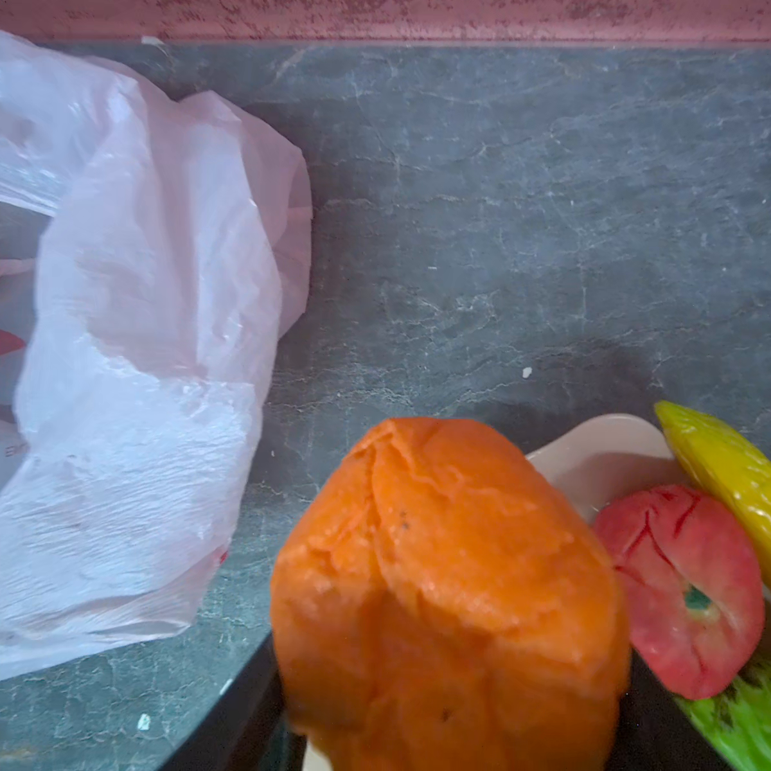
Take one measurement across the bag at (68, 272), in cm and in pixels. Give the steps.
Actual size ≈ 23.2 cm
Opposite edges: (68, 56), (68, 659)
Size in the image = 659 - 56 = 603 px
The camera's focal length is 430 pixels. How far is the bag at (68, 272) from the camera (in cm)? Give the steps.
Distance from the camera = focal length · actual size / size in the image = 430 · 23.2 / 603 = 16.5 cm
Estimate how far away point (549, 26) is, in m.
0.38
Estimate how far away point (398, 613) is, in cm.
7.2
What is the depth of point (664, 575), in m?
0.15
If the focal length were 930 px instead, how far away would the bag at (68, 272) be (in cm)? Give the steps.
Distance from the camera = focal length · actual size / size in the image = 930 · 23.2 / 603 = 35.8 cm
